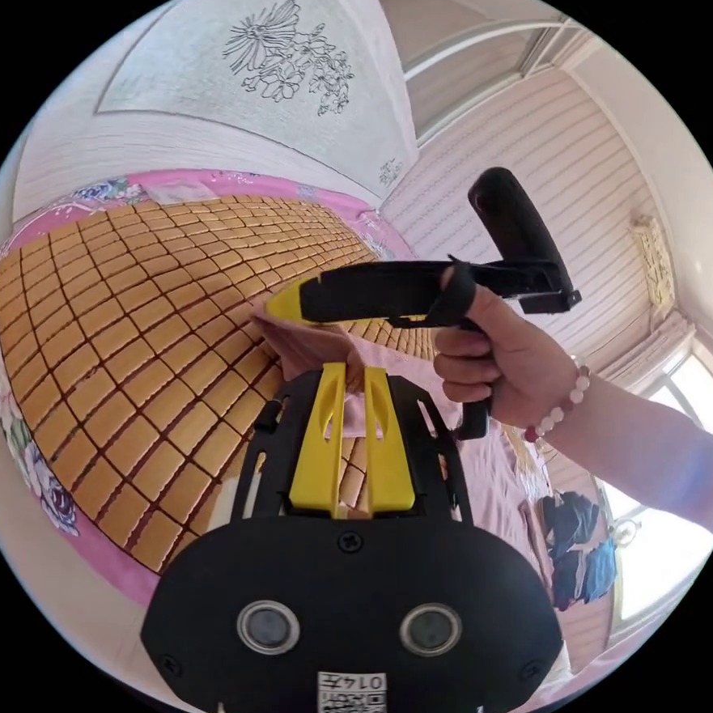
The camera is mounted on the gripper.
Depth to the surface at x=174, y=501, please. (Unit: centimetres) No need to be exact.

10 cm

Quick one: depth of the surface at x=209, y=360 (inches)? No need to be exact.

7 in

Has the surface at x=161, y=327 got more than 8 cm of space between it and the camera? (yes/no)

yes

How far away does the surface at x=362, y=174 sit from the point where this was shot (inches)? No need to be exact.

34 in

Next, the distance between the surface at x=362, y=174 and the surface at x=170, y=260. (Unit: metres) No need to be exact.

1.01 m

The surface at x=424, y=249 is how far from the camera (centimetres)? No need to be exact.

159 cm

